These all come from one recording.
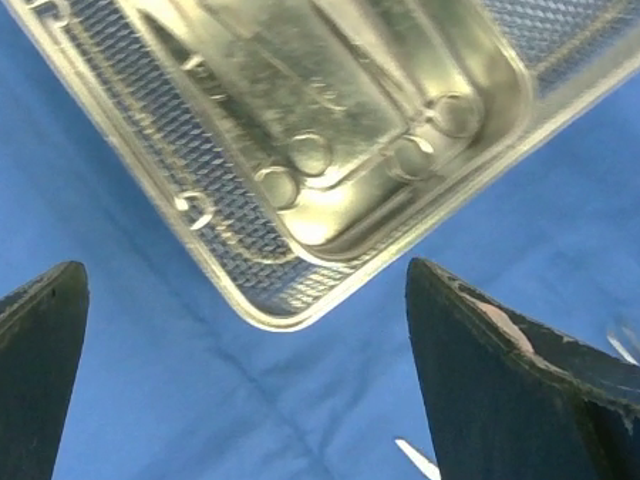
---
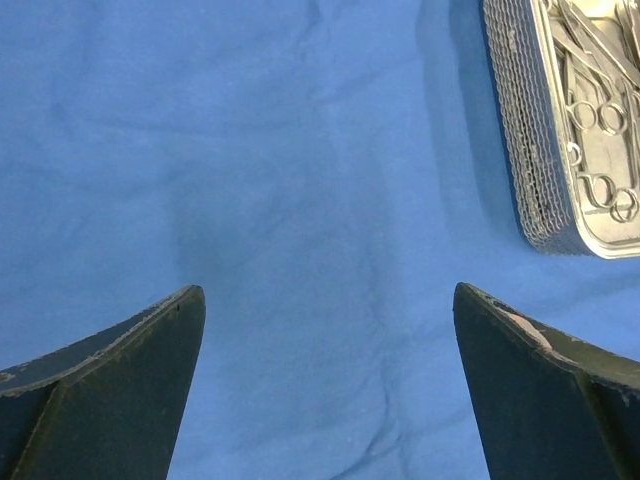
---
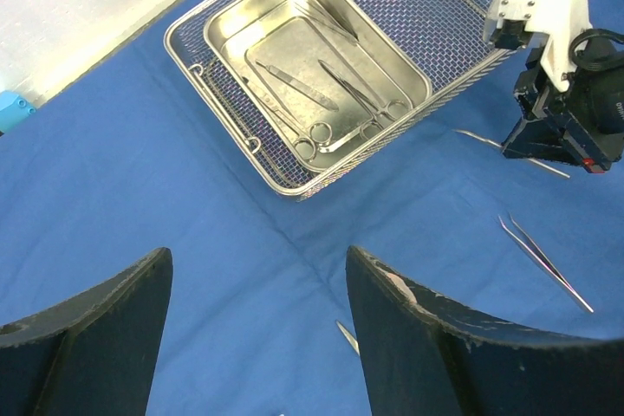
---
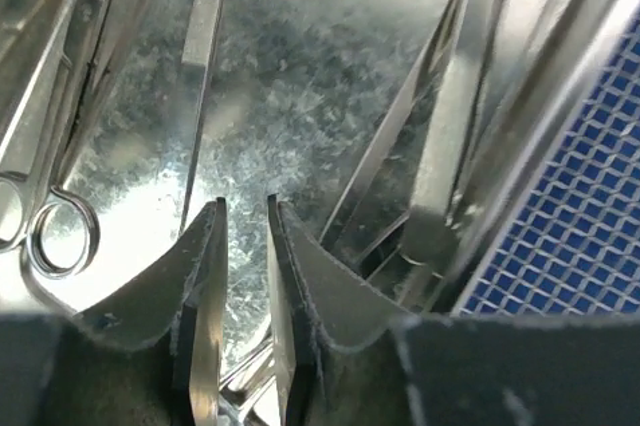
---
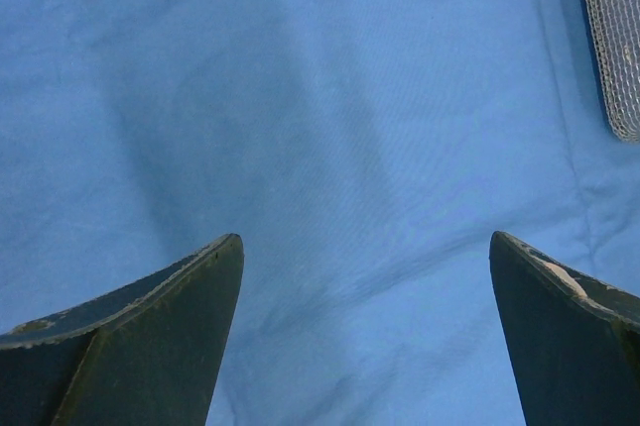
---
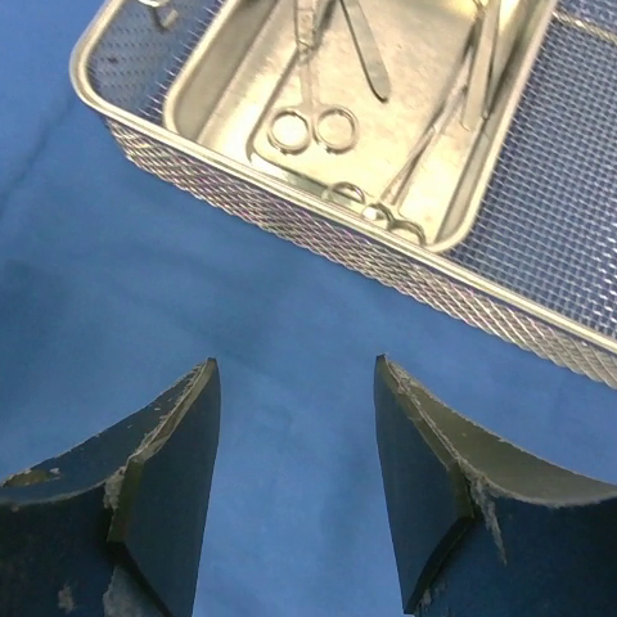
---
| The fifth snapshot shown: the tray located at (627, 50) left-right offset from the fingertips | Right: 0.207 metres |
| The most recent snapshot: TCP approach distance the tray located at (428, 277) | 0.089 metres |
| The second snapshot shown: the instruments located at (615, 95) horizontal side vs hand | Right |
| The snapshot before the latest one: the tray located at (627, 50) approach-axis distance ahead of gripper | 0.217 metres |
